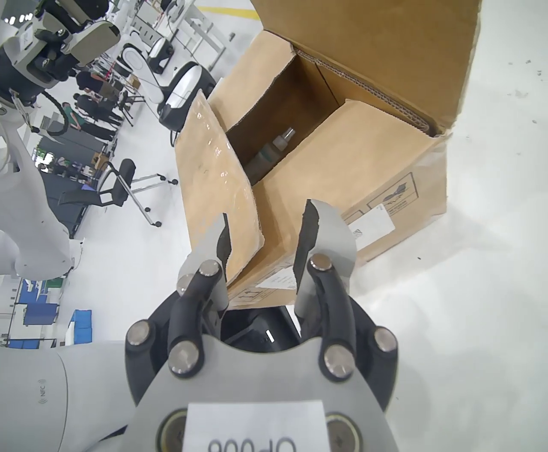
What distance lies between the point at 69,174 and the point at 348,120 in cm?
559.4

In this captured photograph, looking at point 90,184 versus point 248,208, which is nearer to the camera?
point 248,208

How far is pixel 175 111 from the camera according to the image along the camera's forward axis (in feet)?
6.398

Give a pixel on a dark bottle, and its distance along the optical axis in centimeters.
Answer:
[274, 147], 37.4 centimeters

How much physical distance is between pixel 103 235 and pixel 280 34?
3.935m

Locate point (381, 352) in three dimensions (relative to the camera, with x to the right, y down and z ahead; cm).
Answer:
(3.6, 4.2, 6.1)

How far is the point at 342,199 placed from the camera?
0.139m

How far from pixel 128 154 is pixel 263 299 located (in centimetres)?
418.7

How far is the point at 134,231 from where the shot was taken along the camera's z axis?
8.076 ft

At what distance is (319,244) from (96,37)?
256mm

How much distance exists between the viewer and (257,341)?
28.94 inches

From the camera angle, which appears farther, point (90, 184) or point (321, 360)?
point (90, 184)

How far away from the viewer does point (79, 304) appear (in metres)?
3.033

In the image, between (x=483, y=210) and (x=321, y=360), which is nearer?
(x=321, y=360)

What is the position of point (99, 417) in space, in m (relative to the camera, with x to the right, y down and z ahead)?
(-0.299, 0.366, 0.330)

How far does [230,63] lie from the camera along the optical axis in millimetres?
2092

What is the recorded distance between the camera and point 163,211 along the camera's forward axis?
2145 millimetres

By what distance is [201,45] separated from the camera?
9.304 ft
